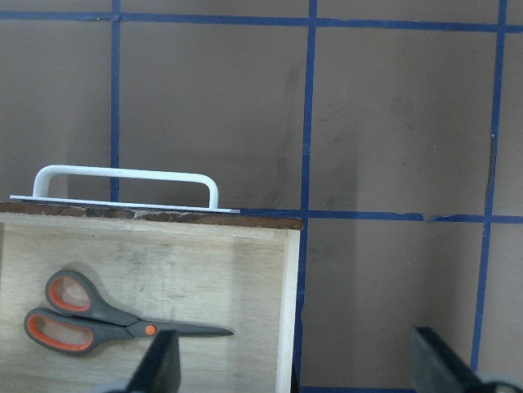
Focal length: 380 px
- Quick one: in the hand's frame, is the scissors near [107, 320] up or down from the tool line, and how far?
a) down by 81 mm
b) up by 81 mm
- a)
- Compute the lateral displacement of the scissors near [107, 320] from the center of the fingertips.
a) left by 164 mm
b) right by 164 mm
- a)
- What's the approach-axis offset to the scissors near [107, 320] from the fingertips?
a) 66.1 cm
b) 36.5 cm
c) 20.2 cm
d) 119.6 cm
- c)
